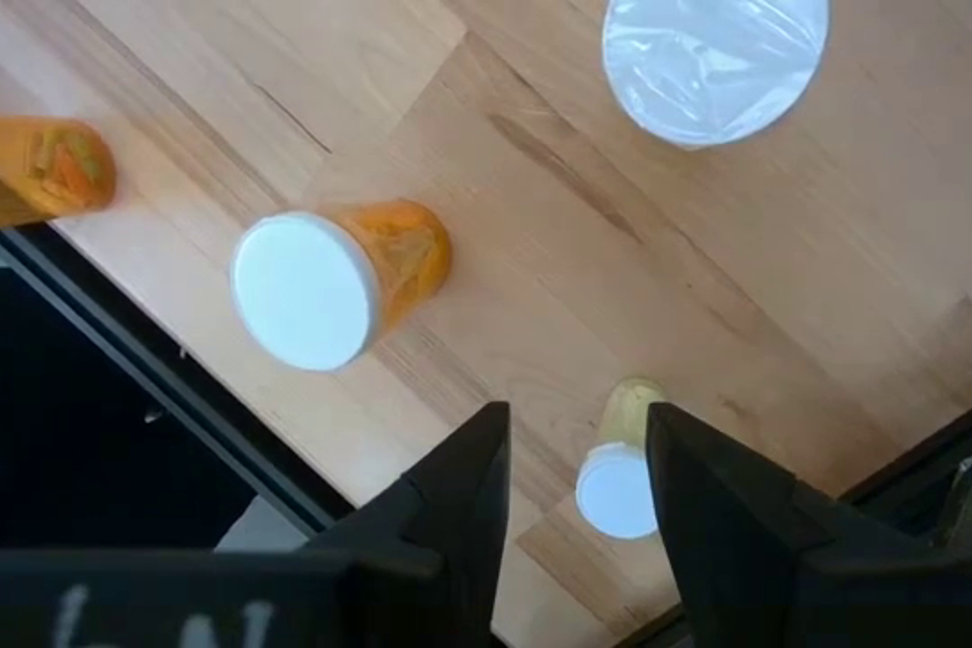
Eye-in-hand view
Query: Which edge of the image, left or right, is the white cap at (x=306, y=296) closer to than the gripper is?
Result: left
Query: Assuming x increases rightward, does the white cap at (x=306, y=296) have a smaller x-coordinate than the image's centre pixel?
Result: yes
